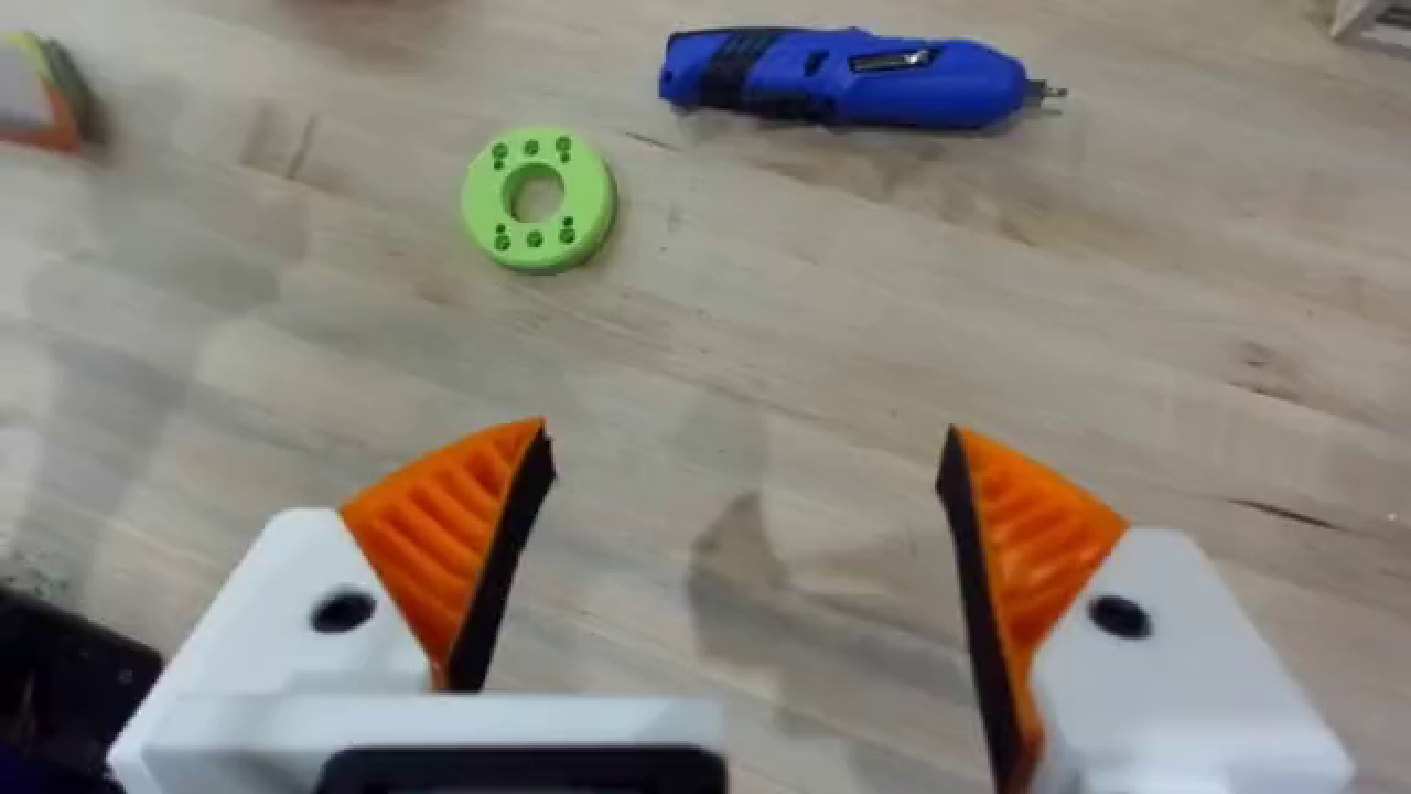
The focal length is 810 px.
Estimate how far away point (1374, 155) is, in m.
0.45
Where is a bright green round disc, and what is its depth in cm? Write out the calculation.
Pixel: (552, 243)
Edge pixels: (461, 200), (614, 200)
Size in the image = 614 - 461 = 153 px
Actual size: about 9.1 cm
Distance = focal length * actual size / size in the image = 810 * 9.1 / 153 = 48.2 cm
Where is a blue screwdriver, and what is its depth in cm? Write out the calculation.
Pixel: (845, 76)
Edge pixels: (662, 68), (1052, 86)
Size in the image = sqrt((1052 - 662)^2 + (86 - 68)^2) = 390 px
Actual size: about 22.5 cm
Distance = focal length * actual size / size in the image = 810 * 22.5 / 390 = 46.7 cm
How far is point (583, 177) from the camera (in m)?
0.47
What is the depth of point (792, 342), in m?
0.46
